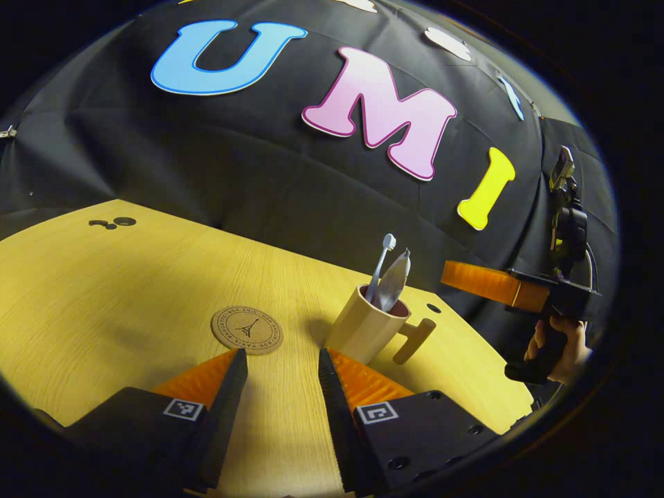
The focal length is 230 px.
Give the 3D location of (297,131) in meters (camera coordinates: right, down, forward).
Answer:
(-0.060, -0.281, 0.404)

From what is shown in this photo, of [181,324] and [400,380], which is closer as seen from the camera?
[181,324]

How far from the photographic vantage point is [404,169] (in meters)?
0.486

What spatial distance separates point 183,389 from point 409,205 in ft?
1.931

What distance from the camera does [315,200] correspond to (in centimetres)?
51.2

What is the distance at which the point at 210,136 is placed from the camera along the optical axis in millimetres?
367

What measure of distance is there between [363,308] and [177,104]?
564mm

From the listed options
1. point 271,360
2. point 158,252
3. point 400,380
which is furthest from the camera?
point 158,252

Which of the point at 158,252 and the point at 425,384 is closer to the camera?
the point at 425,384

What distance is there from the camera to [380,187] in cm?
50.8

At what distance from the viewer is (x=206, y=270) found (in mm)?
330

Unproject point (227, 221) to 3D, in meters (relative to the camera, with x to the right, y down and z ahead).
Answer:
(-0.264, -0.082, 0.515)

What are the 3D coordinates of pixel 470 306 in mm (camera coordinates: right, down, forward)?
(692, 302, 894)

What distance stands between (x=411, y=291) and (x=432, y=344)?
297 millimetres

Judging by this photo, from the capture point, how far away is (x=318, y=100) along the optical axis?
37.1 centimetres

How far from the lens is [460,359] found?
1.254 ft

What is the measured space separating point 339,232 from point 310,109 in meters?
0.348

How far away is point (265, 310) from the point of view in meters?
0.303

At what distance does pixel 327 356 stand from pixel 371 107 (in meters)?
0.520

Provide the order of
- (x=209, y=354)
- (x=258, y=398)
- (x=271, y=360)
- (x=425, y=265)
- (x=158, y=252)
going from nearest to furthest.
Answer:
1. (x=258, y=398)
2. (x=209, y=354)
3. (x=271, y=360)
4. (x=158, y=252)
5. (x=425, y=265)

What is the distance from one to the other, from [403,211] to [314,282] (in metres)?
0.309

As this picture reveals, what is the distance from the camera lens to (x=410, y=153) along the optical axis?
467 mm
